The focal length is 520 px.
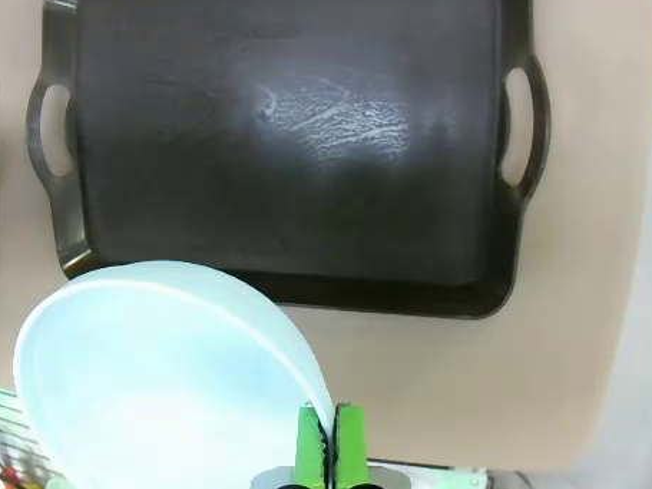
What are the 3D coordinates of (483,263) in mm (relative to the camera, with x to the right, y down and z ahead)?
(122, 13, 392)

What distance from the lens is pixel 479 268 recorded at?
394 millimetres

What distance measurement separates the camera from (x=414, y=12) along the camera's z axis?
353 mm

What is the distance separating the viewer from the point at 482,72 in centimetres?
35.6

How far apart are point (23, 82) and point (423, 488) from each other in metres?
0.653

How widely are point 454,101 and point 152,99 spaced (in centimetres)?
23.9

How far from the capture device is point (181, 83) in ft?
1.298

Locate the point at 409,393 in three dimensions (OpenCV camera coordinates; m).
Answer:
(0.073, 0.129, 0.437)

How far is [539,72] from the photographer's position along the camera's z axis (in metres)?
0.323

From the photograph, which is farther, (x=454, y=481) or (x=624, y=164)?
(x=454, y=481)

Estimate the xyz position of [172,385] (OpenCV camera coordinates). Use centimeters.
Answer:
(-5.5, 4.9, 17.5)

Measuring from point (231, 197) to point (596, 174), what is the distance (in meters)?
0.289

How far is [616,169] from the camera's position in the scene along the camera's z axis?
0.357 metres

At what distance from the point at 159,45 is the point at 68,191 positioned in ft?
0.510

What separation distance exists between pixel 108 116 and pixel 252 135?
134 mm

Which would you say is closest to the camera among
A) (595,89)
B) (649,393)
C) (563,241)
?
(595,89)

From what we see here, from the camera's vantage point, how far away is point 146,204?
1.414 feet

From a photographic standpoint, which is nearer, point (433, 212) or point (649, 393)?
point (433, 212)

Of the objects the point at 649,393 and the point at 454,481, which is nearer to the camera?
the point at 454,481

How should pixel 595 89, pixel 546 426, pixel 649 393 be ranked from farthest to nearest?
pixel 649 393 > pixel 546 426 > pixel 595 89

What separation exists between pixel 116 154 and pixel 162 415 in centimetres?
30.6

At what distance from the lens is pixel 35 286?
19.10 inches

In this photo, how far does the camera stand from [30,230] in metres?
0.468
